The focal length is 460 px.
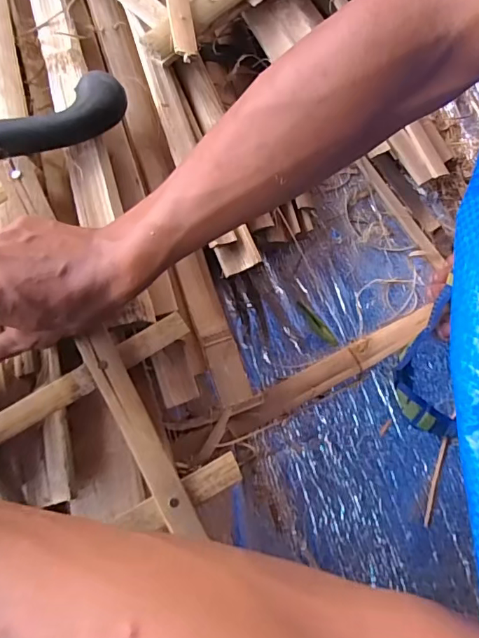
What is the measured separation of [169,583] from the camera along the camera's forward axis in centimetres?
20.2

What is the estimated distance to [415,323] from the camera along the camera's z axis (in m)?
0.500

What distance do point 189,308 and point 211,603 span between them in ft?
0.820

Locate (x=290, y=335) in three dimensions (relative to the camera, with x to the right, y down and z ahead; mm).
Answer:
(58, 11, 513)

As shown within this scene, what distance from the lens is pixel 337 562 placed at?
492mm

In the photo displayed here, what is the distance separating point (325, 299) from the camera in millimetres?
517

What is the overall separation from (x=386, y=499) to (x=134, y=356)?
0.300m

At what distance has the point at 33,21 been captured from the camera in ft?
1.342

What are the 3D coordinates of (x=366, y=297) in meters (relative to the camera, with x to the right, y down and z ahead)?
(0.145, -0.029, 0.513)

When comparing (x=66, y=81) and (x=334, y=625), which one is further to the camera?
(x=66, y=81)

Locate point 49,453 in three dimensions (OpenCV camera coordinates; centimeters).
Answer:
(-13.4, 8.9, 38.0)

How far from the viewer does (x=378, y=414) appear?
0.503 m

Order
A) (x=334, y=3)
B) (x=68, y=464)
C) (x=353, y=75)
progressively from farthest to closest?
(x=334, y=3)
(x=68, y=464)
(x=353, y=75)

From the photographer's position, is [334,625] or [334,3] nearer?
[334,625]

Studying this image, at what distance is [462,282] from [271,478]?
13.17 inches

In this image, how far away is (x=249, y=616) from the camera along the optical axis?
0.194m

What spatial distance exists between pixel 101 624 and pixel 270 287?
0.361 metres

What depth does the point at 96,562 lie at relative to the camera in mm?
211

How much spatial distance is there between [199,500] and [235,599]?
16.1 cm

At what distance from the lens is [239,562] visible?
0.711 feet

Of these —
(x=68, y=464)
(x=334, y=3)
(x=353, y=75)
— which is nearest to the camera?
(x=353, y=75)

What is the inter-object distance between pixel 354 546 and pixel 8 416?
34.0cm

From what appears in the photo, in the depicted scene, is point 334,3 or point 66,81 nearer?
point 66,81
